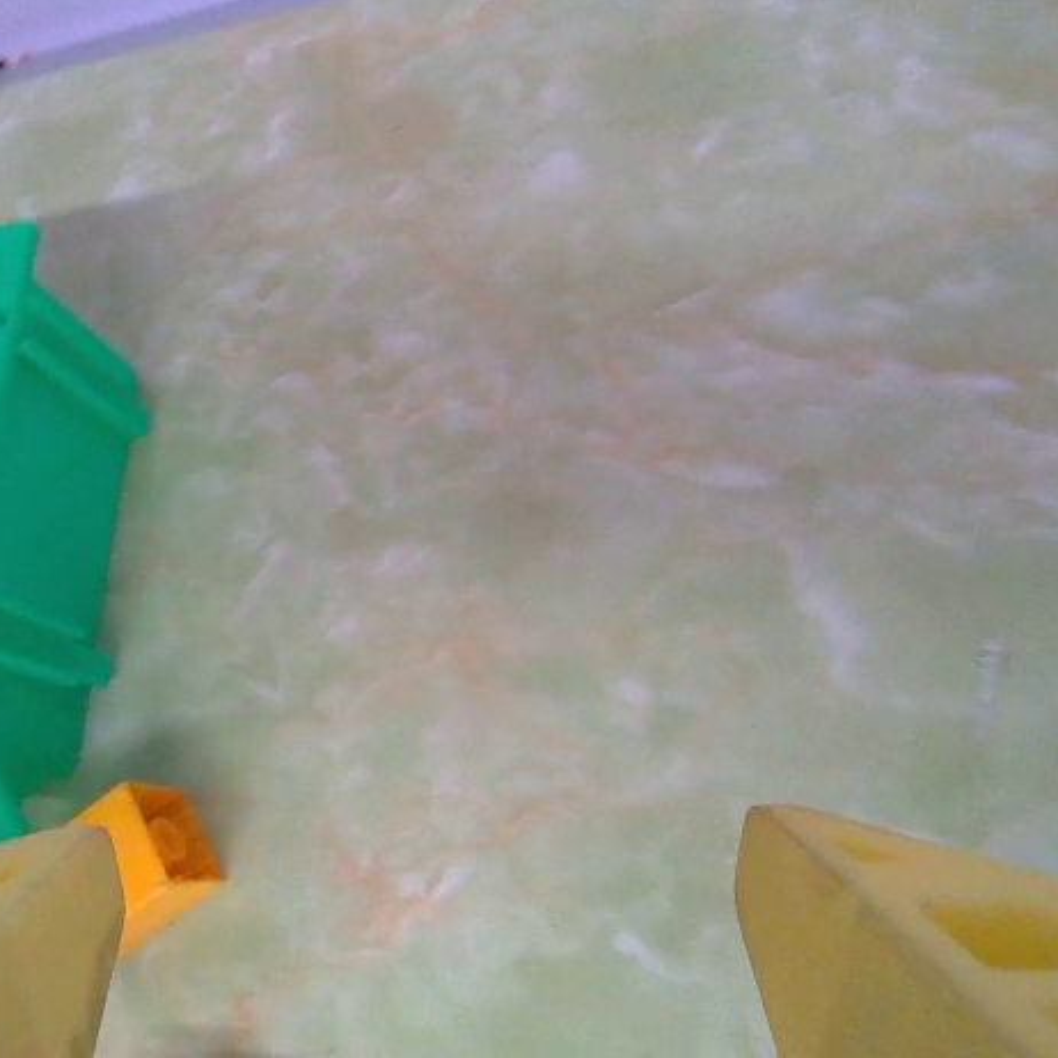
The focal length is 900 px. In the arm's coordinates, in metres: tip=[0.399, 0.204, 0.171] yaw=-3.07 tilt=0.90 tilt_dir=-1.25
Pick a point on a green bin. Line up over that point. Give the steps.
Green bin: at (17, 555)
Where the gripper would land: (609, 887)
Error right in the picture ~ -0.152 m
Error up in the picture ~ 0.090 m
Picture right, in the arm's axes = (cos(yaw), sin(yaw)) = (cos(-3.07), sin(-3.07)) = (-0.997, -0.072)
Picture up, in the arm's axes = (-sin(yaw), cos(yaw)) = (0.072, -0.997)
Move = error right * picture right + error up * picture up = -0.152 * (-0.997, -0.072) + 0.090 * (0.072, -0.997) = (0.158, -0.079) m
Target = tip + move = (0.399, 0.204) + (0.158, -0.079) = (0.557, 0.125) m
Length of the move = sqrt(0.158**2 + (-0.079)**2) = 0.177 m
Lined up already (within 0.02 m)? 0.177 >= 0.02, so no
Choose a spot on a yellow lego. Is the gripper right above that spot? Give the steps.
Yellow lego: at (147, 855)
Where the gripper would land: (609, 887)
Error right in the picture ~ -0.116 m
Error up in the picture ~ 0.009 m
Picture right, in the arm's axes = (cos(yaw), sin(yaw)) = (cos(-3.07), sin(-3.07)) = (-0.997, -0.072)
Picture up, in the arm's axes = (-sin(yaw), cos(yaw)) = (0.072, -0.997)
Move = error right * picture right + error up * picture up = -0.116 * (-0.997, -0.072) + 0.009 * (0.072, -0.997) = (0.116, -0.001) m
Target = tip + move = (0.399, 0.204) + (0.116, -0.001) = (0.515, 0.203) m
Length of the move = sqrt(0.116**2 + (-0.001)**2) = 0.116 m
Lined up (within 0.02 m)? 0.116 >= 0.02, so no
